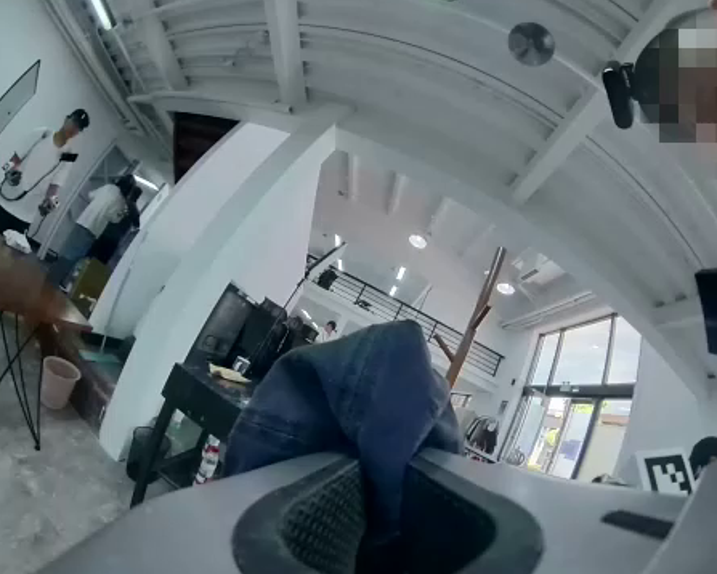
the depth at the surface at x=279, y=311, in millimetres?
Somewhere near 2427mm.

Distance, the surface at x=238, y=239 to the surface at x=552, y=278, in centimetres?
Best guess: 645.1cm.

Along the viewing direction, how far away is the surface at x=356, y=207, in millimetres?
About 7968mm.

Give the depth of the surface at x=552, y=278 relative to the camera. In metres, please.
Its depth is about 4.924m.

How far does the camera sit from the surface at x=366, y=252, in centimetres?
Maybe 772.5cm.

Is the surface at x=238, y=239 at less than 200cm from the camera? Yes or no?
Yes.

